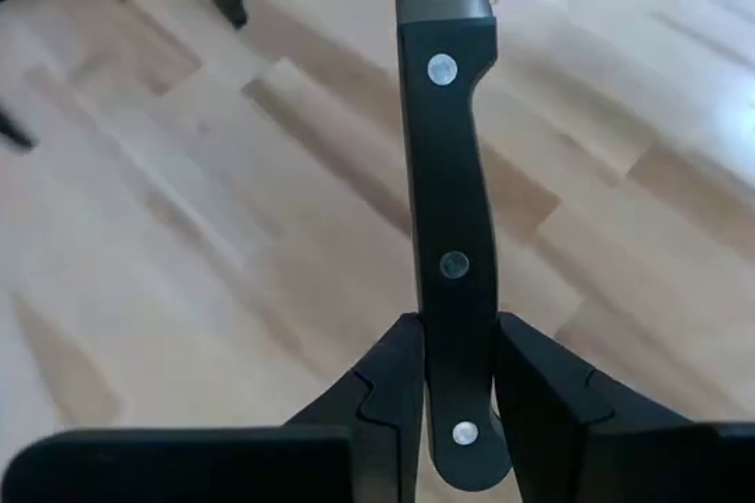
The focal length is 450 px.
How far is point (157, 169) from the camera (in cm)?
30.8
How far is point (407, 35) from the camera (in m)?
0.089
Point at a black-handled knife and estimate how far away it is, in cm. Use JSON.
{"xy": [446, 27], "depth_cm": 8.9}
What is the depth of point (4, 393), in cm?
25.5
